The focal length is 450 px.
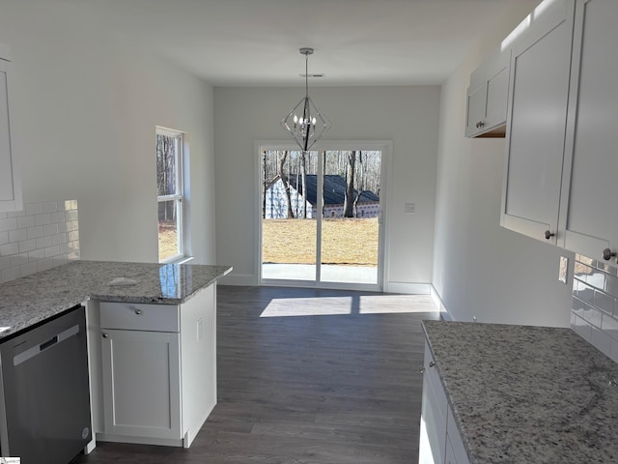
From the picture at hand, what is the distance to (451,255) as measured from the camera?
15.6 ft

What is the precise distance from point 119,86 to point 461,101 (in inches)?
127

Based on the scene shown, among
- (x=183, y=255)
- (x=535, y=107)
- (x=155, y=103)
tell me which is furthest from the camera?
(x=183, y=255)

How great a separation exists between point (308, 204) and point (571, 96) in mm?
4969

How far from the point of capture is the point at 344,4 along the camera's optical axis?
120 inches

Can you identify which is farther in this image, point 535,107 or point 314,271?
point 314,271

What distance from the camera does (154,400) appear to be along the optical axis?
242cm

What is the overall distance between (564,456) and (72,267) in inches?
115

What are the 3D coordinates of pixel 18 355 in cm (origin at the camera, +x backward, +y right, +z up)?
(-183, -119, -50)

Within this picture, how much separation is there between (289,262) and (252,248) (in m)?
0.56

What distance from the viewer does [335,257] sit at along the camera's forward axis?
246 inches

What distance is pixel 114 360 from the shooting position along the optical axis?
2.41m

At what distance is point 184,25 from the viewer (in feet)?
11.5

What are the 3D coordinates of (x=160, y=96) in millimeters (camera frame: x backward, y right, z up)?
(-4469, -1483, 1357)

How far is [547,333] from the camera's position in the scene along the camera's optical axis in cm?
191

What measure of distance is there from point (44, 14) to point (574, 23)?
2997 millimetres

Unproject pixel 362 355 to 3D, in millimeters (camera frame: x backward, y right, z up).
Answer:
(-3875, 465, -1068)

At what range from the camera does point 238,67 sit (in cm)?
490

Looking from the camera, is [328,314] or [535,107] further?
[328,314]

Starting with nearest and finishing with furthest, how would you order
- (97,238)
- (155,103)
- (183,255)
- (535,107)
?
1. (535,107)
2. (97,238)
3. (155,103)
4. (183,255)

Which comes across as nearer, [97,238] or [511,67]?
[511,67]

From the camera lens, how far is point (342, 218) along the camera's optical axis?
6.16 meters

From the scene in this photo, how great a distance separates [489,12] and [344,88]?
2856 mm
